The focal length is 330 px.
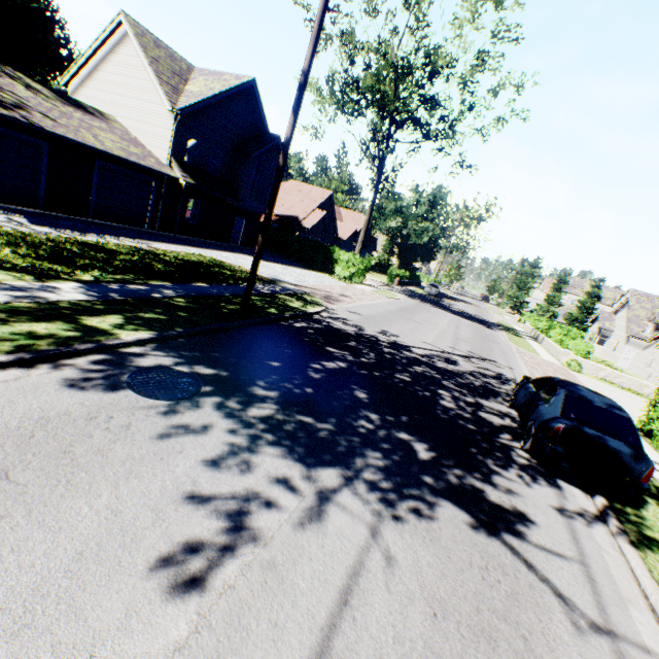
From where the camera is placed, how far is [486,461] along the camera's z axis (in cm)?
645

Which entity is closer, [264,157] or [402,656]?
[402,656]

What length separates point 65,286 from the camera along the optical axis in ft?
25.2

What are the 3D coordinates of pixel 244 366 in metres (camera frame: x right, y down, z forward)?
(-1.81, 0.78, 7.01)

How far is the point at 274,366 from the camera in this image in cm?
748

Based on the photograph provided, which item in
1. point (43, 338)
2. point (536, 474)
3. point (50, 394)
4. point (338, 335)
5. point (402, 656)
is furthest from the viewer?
point (338, 335)

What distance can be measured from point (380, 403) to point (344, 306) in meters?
10.0

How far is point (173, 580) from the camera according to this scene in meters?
2.79

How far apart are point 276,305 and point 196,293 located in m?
2.94

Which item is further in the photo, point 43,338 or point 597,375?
point 597,375

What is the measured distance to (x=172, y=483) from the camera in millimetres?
3684

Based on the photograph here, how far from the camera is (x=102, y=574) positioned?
105 inches

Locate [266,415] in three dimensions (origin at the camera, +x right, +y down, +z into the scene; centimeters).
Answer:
(-106, 144, 552)

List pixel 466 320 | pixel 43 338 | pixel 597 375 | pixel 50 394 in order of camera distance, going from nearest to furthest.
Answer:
pixel 50 394, pixel 43 338, pixel 597 375, pixel 466 320

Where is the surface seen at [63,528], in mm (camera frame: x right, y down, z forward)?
(-2334, 1747, 2889)

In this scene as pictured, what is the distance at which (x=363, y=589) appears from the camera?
128 inches

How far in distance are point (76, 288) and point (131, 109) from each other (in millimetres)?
18840

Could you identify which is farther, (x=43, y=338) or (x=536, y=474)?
(x=536, y=474)

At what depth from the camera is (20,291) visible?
263 inches

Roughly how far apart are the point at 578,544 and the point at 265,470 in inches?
191

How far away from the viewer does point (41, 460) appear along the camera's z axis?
3.44 meters

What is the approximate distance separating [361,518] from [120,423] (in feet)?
10.9

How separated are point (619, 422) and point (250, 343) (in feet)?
27.0
